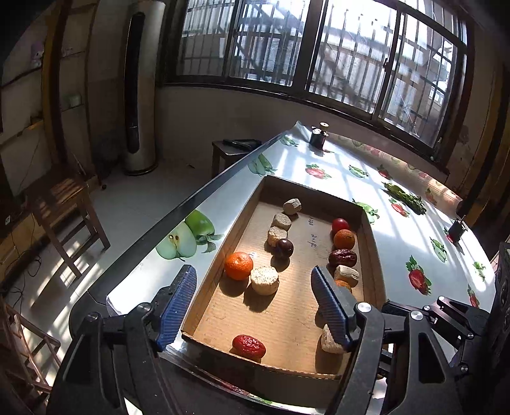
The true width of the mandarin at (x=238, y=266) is 0.03 m.
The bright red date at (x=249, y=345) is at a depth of 0.15 m.
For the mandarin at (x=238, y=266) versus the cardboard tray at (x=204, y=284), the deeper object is the mandarin.
